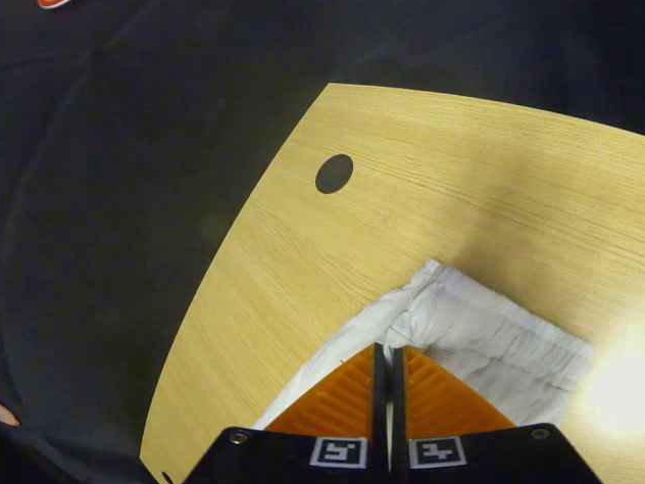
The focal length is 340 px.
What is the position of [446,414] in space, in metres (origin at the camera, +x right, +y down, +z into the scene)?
(0.036, 0.065, 0.087)

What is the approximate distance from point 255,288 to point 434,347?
0.247m

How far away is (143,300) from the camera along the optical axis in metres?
0.414

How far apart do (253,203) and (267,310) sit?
0.188 meters

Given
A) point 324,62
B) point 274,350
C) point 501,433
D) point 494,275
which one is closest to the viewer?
point 501,433

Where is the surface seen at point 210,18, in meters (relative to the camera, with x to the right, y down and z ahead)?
(-0.140, -0.267, 0.265)

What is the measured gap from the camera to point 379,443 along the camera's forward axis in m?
0.077

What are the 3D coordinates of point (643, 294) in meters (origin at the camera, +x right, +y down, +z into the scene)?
(0.221, 0.053, 0.144)

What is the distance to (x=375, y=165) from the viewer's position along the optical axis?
0.354 meters

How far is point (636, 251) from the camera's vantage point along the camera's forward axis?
15.7 centimetres

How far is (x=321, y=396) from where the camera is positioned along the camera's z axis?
10.4 centimetres

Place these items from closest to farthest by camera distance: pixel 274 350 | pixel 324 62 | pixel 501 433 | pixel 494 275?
pixel 501 433
pixel 494 275
pixel 274 350
pixel 324 62

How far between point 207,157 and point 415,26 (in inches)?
16.33

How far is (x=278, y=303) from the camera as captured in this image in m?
0.369

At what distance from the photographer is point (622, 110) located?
0.488 metres

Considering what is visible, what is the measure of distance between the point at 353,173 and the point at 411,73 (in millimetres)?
297

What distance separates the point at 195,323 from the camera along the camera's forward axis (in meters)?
0.467

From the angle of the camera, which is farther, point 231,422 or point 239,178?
point 239,178

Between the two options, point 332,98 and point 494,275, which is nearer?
point 494,275

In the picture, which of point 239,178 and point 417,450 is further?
point 239,178

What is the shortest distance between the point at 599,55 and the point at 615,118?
0.214 m

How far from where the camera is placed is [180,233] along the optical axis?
412 mm

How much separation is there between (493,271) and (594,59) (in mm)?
663
